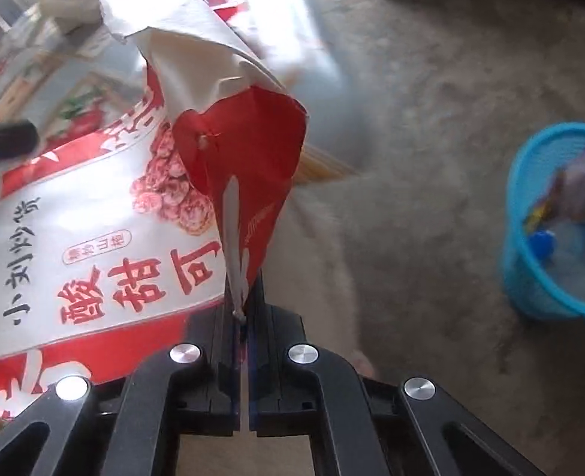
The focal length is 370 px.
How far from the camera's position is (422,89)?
0.694m

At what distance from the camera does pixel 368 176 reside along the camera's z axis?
0.657m

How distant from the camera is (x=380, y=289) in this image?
0.571 metres

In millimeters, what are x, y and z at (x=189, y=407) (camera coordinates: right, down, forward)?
(-21, 37, 70)

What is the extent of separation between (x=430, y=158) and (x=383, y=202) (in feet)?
0.411

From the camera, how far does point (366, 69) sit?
75.9 centimetres

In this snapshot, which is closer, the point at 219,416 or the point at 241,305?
the point at 219,416

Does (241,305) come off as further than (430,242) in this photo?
No

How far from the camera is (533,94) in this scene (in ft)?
1.987

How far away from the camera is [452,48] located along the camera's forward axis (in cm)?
71.0

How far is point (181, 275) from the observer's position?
15.2cm

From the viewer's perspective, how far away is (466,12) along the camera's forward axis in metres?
0.742

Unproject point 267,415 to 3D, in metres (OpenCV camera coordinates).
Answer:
(-0.004, 0.038, 0.072)

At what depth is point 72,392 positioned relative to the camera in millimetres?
62

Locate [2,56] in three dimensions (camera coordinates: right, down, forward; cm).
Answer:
(-47.4, -28.8, 40.6)

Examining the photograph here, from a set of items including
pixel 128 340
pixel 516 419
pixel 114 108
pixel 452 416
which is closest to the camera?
pixel 452 416

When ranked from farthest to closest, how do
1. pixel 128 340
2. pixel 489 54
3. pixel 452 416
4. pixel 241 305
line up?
1. pixel 489 54
2. pixel 128 340
3. pixel 241 305
4. pixel 452 416

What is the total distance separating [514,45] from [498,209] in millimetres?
442

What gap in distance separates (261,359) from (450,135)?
66.9cm

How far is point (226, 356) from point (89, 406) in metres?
0.035

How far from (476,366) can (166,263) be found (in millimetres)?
498

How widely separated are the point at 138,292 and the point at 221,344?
81 mm

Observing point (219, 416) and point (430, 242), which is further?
point (430, 242)
